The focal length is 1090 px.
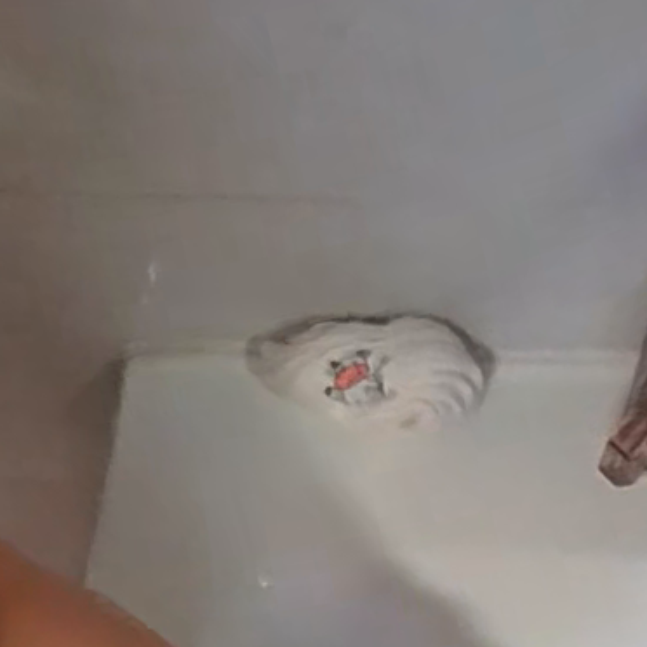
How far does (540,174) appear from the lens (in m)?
0.54

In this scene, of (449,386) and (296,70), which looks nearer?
(296,70)

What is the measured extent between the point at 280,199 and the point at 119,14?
130 millimetres

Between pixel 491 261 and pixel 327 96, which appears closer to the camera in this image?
pixel 327 96

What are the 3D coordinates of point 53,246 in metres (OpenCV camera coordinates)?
(-0.146, -0.042, 0.584)

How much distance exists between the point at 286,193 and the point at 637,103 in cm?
17.5

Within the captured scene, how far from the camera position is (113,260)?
593 mm

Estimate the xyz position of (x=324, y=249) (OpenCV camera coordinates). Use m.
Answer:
(0.000, -0.040, 0.583)

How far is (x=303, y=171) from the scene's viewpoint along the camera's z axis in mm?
538

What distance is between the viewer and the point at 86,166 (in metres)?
0.54

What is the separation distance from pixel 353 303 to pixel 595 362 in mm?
151

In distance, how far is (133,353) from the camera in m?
0.65

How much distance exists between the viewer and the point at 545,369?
2.122 feet

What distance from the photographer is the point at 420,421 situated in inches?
23.34

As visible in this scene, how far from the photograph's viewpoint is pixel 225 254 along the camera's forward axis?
0.59 metres

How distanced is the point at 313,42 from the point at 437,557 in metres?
0.29

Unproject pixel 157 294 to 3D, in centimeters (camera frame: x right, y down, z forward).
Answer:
(-9.4, -1.6, 61.6)

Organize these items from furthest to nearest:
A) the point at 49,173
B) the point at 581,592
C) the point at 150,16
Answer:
1. the point at 581,592
2. the point at 49,173
3. the point at 150,16

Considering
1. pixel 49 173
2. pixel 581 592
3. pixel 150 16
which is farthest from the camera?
pixel 581 592

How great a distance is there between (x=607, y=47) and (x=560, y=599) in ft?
0.97

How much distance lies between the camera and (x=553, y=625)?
598 millimetres

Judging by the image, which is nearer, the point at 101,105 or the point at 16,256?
the point at 101,105

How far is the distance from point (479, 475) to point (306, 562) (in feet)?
0.34
